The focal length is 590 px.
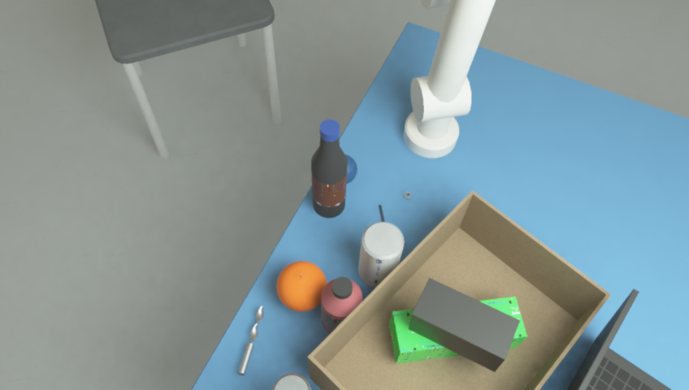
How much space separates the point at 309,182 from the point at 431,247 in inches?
36.26

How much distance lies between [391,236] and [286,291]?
0.610 ft

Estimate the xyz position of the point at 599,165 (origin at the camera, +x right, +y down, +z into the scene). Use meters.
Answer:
(0.496, -0.058, 1.145)

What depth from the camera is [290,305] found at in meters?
0.933

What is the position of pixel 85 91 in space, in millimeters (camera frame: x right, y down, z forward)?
(-886, -355, 2015)

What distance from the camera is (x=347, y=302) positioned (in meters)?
0.864

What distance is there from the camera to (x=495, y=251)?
3.368 ft

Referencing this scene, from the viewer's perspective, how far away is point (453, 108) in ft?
3.402

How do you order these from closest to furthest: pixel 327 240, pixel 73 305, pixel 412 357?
pixel 412 357 < pixel 327 240 < pixel 73 305

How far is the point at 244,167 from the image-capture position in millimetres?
1874

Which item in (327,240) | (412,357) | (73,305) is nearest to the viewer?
(412,357)

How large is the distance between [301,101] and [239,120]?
22.3 cm

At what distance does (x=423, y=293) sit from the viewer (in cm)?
84.9

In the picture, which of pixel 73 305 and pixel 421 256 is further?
pixel 73 305

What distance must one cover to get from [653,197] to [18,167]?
1.773 metres

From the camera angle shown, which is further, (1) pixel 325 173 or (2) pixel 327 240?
(2) pixel 327 240

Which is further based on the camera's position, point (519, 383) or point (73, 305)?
point (73, 305)

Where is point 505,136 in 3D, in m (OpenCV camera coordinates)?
(0.322, -0.118, 1.175)

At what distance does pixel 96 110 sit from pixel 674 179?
1.711 meters

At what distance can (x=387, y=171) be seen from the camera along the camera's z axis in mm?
1124

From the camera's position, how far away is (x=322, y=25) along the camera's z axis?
221.0cm

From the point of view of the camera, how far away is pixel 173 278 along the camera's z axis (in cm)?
167.5

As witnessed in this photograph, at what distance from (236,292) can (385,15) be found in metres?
1.217
